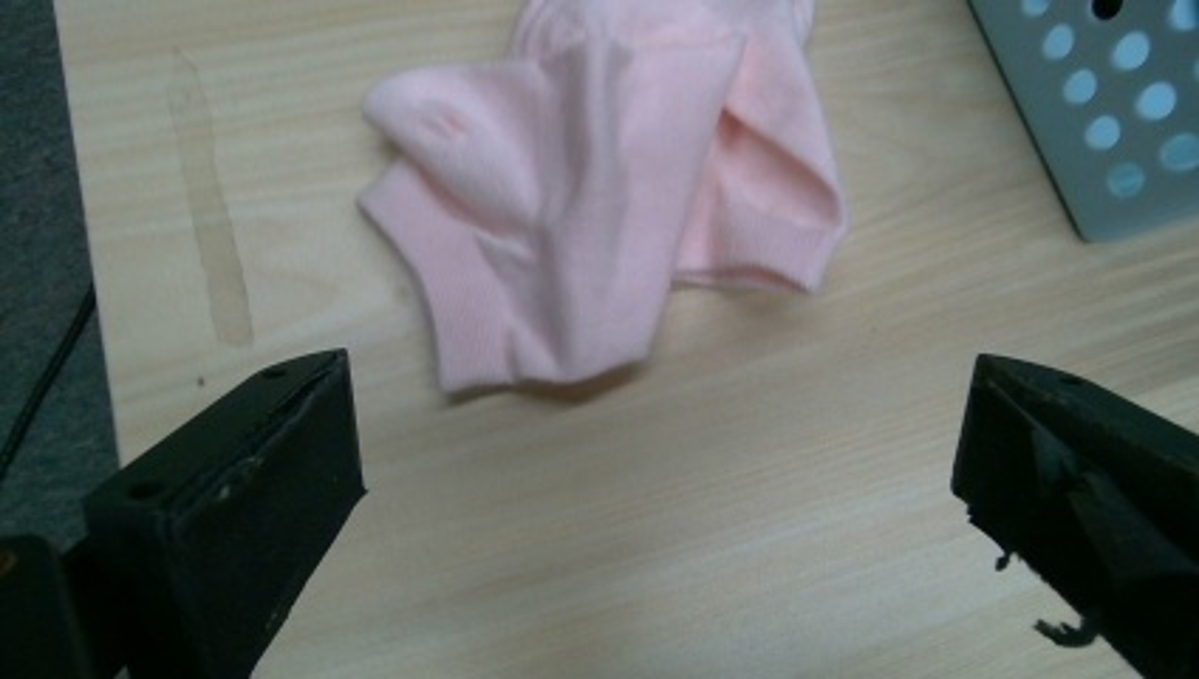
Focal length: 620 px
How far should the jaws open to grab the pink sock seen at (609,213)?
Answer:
around 9.3 cm
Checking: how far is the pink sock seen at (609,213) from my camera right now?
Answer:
around 18.1 cm
